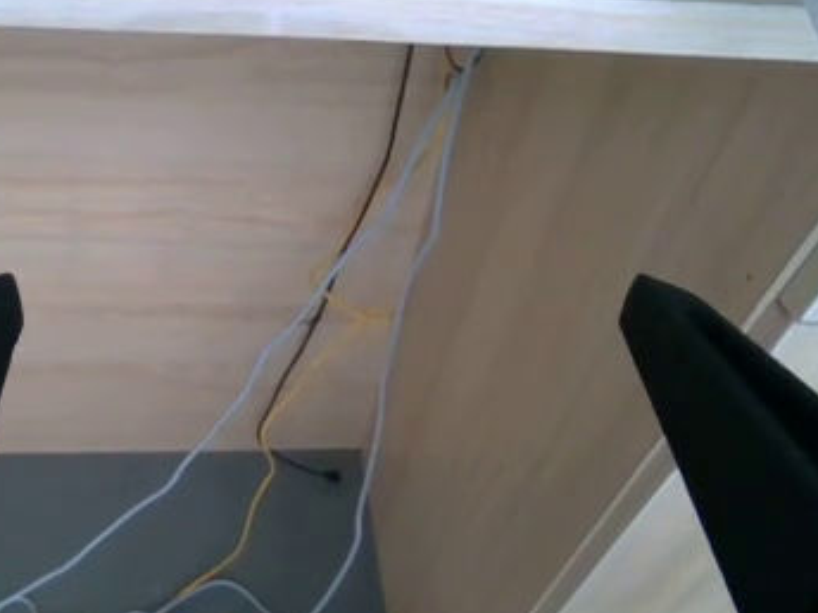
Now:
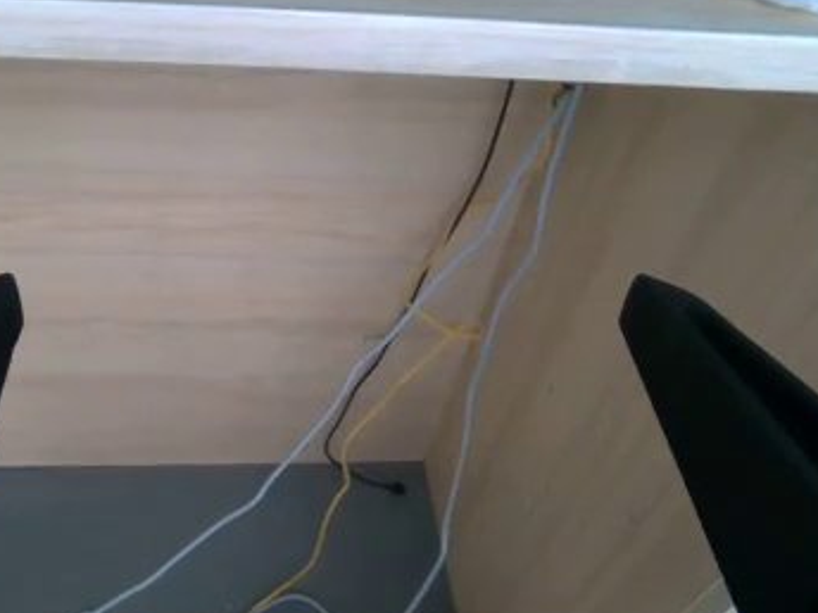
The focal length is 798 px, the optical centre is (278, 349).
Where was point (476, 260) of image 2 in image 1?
[391, 245]
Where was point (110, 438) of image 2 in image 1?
[43, 424]
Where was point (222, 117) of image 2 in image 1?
[121, 102]
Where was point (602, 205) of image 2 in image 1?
[490, 187]
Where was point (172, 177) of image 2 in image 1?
[78, 161]
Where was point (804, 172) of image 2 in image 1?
[638, 145]
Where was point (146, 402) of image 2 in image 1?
[75, 388]
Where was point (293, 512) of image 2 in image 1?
[226, 498]
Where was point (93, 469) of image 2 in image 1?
[31, 455]
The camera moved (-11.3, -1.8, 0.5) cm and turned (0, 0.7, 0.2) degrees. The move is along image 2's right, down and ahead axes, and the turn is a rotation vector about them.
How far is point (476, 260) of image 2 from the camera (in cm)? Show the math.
Same point in image 1: (391, 245)
Lens distortion: small
With the camera's turn undone = (391, 245) rotated by (0, -0.7, -0.2) degrees = (381, 245)
Disparity in x = 381 - 476 = -95 px
Pixels from centre = 381 - 278 = 103 px
Depth = (focal length * move right - pixels from centre * move ahead) / disparity = (798 * (-11.3) - 103 * 0.5) / (-95) = (-9017.4 - 51.5) / (-95) = -9068.9 / (-95) = 95.5 cm
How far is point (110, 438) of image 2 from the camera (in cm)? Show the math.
Same point in image 1: (43, 424)
Lens distortion: small
With the camera's turn undone = (43, 424) rotated by (0, -0.7, -0.2) degrees = (33, 425)
Disparity in x = 33 - 110 = -77 px
Pixels from centre = 33 - 278 = -245 px
Depth = (focal length * move right - pixels from centre * move ahead) / disparity = (798 * (-11.3) - (-245) * 0.5) / (-77) = (-9017.4 - (-122.5)) / (-77) = -8894.9 / (-77) = 115.5 cm
